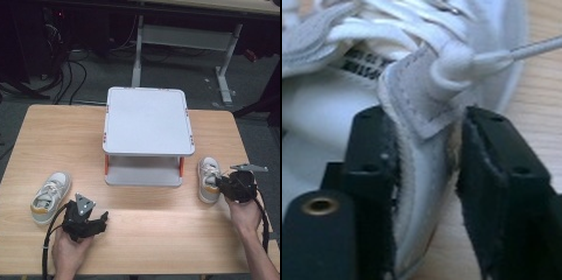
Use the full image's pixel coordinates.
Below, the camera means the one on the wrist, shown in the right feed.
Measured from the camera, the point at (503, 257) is 8.0 cm away.
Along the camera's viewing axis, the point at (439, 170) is 9.9 cm out.
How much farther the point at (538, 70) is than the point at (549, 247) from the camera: 10.1 cm.
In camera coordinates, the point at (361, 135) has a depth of 8.6 cm.
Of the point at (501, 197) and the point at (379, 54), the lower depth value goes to the point at (501, 197).
